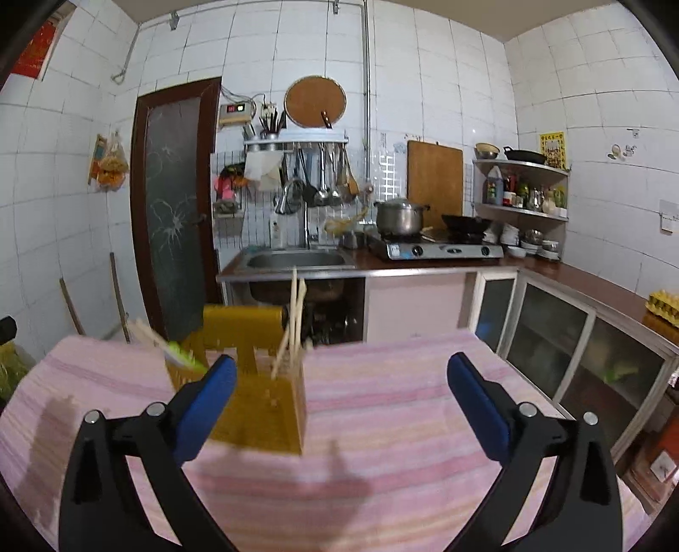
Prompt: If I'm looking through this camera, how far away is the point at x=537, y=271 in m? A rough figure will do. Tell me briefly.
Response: About 1.1 m from the camera.

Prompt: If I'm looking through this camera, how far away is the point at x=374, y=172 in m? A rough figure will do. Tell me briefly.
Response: About 1.5 m from the camera.

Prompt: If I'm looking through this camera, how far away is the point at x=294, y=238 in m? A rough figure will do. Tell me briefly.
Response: About 1.5 m from the camera.

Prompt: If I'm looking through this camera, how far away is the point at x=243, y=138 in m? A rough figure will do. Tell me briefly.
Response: About 1.3 m from the camera.

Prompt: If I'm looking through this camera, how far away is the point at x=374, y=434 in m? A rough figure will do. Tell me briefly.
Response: About 0.3 m from the camera.

